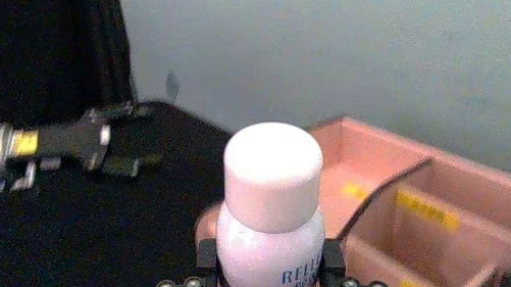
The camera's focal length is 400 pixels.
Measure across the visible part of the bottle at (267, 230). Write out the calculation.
Actual size ≈ 3.7 cm
Endpoints: (216, 232), (323, 229)
Size in pixels = sqrt((323 - 216)^2 + (232 - 229)^2) = 107 px
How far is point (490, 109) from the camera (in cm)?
38.0
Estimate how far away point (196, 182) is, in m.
0.599
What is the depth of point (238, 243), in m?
0.133
